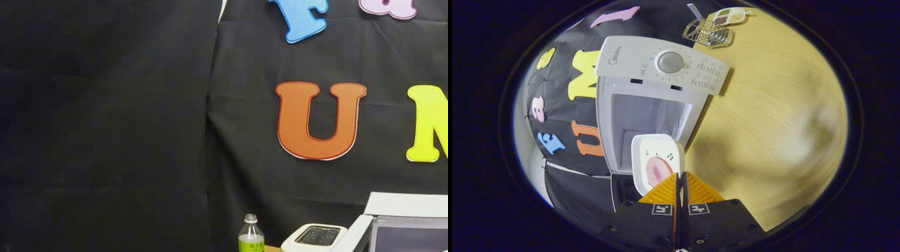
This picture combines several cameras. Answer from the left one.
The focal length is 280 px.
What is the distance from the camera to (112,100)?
827mm

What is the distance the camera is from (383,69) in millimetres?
809

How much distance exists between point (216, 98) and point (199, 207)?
476mm

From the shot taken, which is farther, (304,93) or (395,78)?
(304,93)

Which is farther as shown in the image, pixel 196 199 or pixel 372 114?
pixel 196 199

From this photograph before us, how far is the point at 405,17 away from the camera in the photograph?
2.578 ft

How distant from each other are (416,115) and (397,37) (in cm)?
33.5

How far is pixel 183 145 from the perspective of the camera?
100.3 centimetres

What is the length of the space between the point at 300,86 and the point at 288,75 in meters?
0.070

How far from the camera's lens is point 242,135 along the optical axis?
102.3 centimetres

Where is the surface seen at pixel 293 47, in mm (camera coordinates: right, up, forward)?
(242, 337, 987)

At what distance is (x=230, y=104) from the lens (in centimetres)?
106.7

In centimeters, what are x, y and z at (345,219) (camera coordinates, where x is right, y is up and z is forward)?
(37.7, -35.1, 79.2)

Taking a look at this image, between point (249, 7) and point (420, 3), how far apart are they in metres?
0.705

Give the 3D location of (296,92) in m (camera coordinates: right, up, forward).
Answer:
(0.252, 0.135, 0.948)

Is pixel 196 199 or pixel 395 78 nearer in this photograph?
pixel 395 78

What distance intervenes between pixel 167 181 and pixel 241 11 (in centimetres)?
82.3

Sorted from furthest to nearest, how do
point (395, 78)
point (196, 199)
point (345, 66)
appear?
1. point (196, 199)
2. point (345, 66)
3. point (395, 78)

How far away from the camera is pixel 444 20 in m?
0.706

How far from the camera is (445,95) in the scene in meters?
0.679

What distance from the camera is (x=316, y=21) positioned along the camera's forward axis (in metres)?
0.956

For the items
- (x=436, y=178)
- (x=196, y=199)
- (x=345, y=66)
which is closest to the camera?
(x=436, y=178)

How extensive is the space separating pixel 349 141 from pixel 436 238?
18.45 inches
